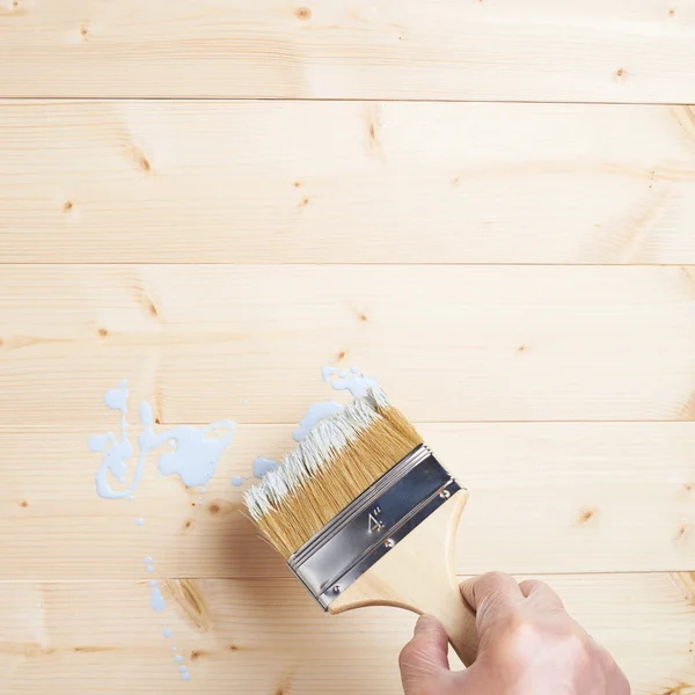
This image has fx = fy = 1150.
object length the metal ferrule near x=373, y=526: 10.1cm
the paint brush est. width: 10.0cm
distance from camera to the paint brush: 63.9cm
